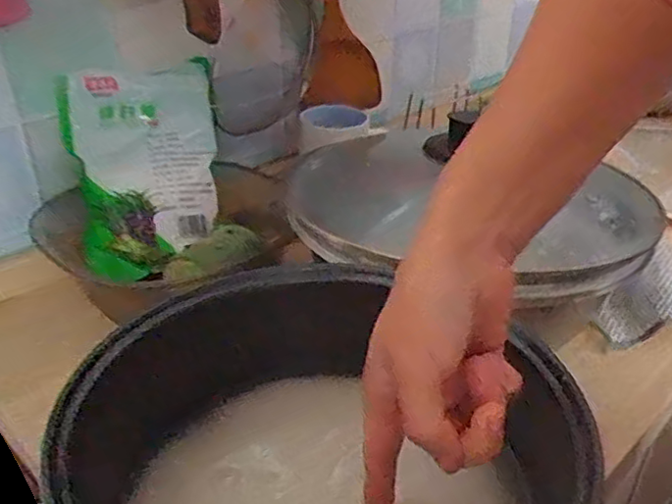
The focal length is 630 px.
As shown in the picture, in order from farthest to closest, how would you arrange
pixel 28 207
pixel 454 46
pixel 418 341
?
pixel 454 46
pixel 28 207
pixel 418 341

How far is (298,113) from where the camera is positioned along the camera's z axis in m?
0.706

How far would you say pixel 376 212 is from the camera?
537mm

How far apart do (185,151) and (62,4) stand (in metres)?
0.163

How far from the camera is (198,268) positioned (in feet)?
1.735

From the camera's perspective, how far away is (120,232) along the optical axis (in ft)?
1.864

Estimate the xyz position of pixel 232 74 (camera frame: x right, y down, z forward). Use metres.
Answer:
(-0.109, -0.186, 0.659)

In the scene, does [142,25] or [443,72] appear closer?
[142,25]

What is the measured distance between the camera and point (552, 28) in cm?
28.5

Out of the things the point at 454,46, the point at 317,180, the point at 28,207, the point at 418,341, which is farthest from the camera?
the point at 454,46

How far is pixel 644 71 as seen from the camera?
11.05 inches

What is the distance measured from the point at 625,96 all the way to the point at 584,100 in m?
0.019

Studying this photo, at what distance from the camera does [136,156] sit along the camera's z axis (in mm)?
591

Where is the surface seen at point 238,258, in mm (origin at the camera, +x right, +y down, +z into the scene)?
(-84, 5, 544)

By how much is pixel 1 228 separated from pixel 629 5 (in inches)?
20.63

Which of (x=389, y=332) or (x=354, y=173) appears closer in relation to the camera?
(x=389, y=332)

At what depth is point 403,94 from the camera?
0.928m

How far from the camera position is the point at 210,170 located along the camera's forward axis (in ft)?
2.041

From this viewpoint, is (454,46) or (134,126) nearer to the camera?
(134,126)

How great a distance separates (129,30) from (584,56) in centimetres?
46.2

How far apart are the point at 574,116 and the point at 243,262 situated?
1.082 ft

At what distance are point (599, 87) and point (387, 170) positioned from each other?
11.44 inches

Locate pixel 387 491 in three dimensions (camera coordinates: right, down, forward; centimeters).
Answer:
(2.5, 11.9, 31.4)
